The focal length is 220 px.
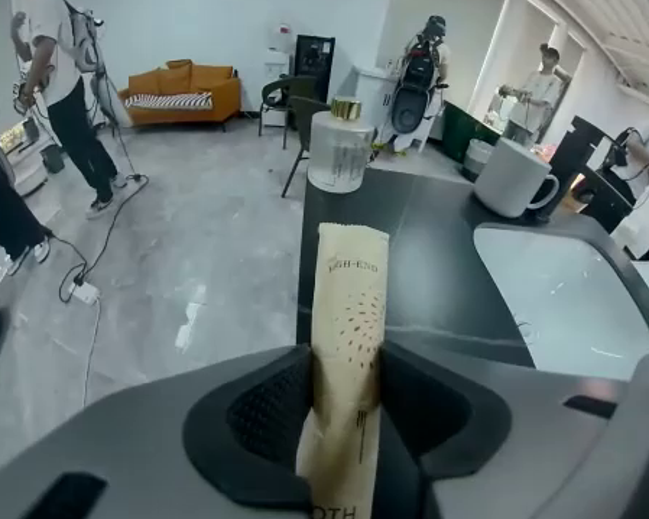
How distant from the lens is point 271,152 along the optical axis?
5.957 ft

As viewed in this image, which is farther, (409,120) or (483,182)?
(409,120)

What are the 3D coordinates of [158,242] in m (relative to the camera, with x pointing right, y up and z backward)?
(-0.936, 0.080, -1.072)

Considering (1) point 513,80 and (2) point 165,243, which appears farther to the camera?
(1) point 513,80

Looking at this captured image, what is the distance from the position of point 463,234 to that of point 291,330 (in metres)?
0.815

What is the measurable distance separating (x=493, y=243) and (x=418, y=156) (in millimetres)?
2427

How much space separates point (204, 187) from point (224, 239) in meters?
0.562

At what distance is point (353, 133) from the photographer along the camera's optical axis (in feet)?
0.599

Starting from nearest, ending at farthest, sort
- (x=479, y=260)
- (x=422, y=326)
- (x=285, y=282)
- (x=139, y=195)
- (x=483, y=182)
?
(x=422, y=326)
(x=479, y=260)
(x=483, y=182)
(x=285, y=282)
(x=139, y=195)

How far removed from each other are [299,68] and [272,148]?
0.894 meters

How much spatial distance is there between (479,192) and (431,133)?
2947mm

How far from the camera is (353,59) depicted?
1.873 m

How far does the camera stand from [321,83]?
183.0cm

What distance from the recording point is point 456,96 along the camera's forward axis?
7.185 feet

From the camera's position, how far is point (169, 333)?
81.6 cm

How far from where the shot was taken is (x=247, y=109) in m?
2.279

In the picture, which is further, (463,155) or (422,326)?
(463,155)

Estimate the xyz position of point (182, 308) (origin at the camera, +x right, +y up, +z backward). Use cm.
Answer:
(-63.3, -22.9, -88.9)

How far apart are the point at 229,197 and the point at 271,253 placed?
0.576 m

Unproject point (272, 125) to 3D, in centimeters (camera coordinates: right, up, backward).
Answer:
(-63.2, 156.2, -224.9)

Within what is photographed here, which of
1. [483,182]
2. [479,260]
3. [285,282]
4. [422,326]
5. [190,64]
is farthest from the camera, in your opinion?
[190,64]

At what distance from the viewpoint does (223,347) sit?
2.699 feet

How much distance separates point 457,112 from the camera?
1.916 meters
